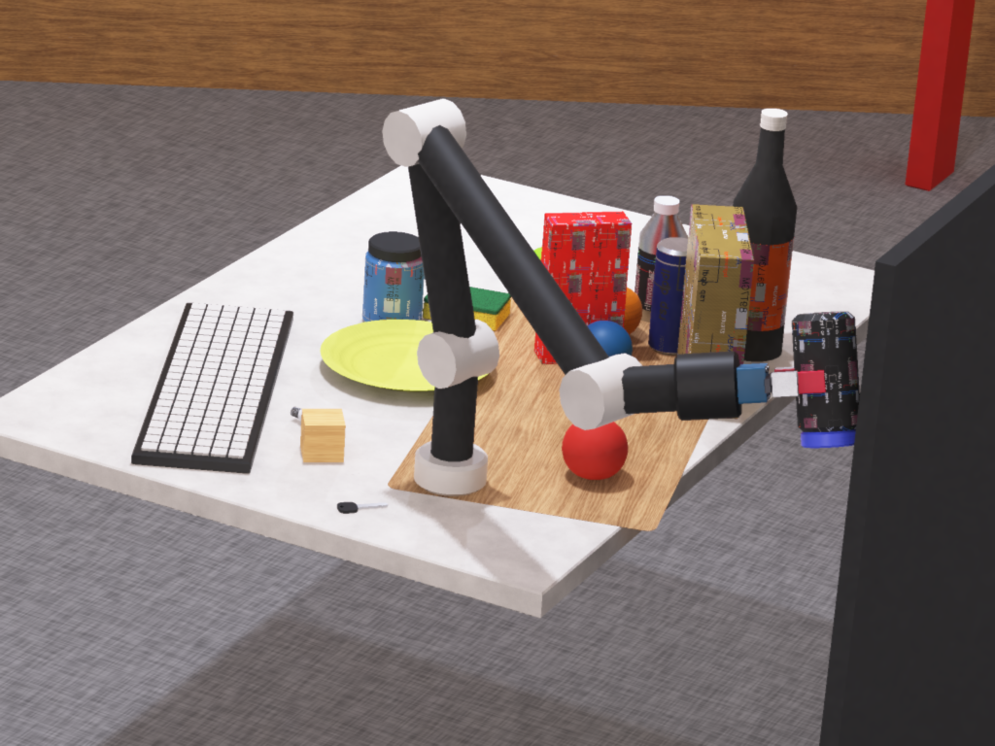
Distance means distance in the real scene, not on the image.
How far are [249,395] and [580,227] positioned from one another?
1.439 feet

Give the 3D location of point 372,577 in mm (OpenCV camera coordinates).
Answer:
(-182, 299, 5054)

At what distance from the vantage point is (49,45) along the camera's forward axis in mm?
6919

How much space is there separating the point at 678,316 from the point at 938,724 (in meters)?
0.64

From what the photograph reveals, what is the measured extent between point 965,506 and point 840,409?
0.37 metres

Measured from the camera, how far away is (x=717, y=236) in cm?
394.9

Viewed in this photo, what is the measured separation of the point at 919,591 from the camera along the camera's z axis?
3.55 metres

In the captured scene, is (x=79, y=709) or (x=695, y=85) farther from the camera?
(x=695, y=85)

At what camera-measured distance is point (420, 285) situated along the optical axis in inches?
162.55

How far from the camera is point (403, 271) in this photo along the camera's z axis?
161.56 inches

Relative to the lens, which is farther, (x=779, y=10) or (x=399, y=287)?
(x=779, y=10)

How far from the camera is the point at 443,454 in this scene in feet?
12.24

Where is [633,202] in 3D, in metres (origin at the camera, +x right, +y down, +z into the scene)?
(0.256, -0.322, 6.538)

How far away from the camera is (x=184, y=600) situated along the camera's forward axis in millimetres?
4949

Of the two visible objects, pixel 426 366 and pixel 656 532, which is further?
pixel 656 532

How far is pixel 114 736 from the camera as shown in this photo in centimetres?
458.4

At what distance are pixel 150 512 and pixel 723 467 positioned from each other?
92.4cm
